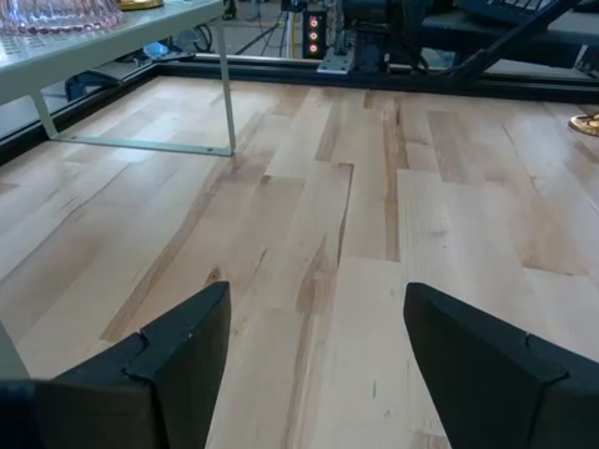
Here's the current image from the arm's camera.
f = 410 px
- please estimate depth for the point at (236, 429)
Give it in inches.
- 7.7 inches, roughly.
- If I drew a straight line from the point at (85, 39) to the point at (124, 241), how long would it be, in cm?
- roughly 16.3 centimetres
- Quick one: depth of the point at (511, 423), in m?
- Depth: 0.067 metres.
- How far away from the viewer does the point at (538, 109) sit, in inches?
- 23.6 inches, roughly.
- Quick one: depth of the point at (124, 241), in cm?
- 31.5 centimetres from the camera.
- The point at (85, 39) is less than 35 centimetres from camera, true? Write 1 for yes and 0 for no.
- 1
